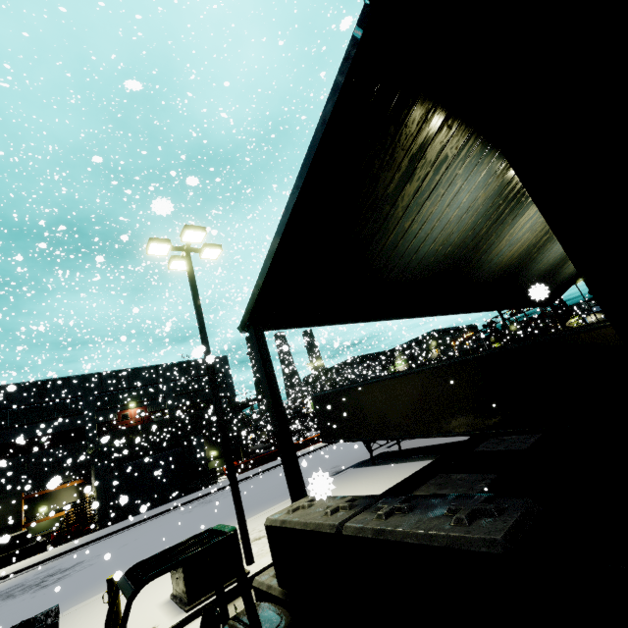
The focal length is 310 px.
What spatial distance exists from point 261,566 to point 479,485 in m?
7.27

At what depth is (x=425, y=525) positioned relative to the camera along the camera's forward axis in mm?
2984

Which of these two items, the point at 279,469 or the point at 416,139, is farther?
the point at 279,469

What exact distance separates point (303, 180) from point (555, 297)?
23296mm

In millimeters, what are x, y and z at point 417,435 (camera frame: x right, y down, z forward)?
(4379, 5126, 13281)

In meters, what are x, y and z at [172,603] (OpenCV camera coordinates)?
(-3.32, 6.79, 7.35)

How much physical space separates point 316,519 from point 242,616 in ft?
4.46

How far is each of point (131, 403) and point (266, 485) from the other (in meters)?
23.0

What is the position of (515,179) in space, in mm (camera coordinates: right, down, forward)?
(5489, -3672, 8547)

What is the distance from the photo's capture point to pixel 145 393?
3766 cm

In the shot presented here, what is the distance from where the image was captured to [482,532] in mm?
2535

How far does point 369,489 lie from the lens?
1153 cm

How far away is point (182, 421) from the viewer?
3844cm

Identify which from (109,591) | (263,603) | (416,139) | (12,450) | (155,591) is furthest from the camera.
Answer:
(12,450)

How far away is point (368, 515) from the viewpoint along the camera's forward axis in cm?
372

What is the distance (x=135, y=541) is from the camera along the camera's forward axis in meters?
17.3

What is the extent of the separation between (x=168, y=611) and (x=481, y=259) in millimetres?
13170

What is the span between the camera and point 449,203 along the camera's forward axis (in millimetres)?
7812

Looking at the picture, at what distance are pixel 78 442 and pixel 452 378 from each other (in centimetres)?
3730

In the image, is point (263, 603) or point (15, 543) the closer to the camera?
point (263, 603)

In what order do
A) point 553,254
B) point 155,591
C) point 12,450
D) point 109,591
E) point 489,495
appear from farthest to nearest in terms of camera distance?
point 12,450
point 553,254
point 155,591
point 109,591
point 489,495

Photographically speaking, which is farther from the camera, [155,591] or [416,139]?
[155,591]

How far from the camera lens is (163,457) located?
29281mm
